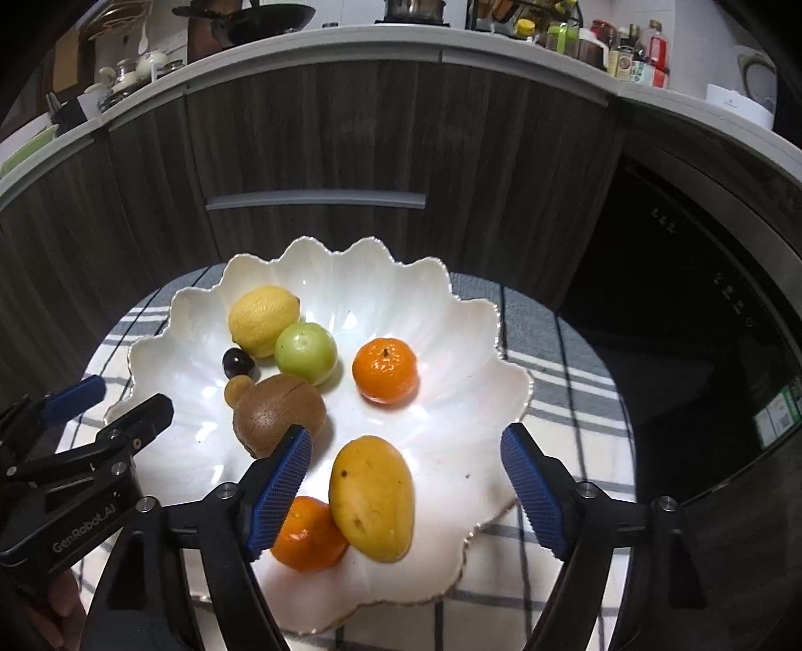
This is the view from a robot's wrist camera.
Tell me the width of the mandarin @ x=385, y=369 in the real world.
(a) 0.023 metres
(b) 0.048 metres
(b)
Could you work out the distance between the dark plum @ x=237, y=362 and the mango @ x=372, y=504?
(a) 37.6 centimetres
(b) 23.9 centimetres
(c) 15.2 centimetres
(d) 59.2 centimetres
(c)
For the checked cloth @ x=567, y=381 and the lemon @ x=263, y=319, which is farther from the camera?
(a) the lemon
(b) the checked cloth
(b)
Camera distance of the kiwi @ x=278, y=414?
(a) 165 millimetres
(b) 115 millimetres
(a)
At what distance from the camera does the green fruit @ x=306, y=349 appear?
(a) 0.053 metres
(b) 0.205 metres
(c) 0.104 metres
(b)
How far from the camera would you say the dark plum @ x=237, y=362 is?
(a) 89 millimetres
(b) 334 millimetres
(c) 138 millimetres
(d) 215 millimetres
(d)
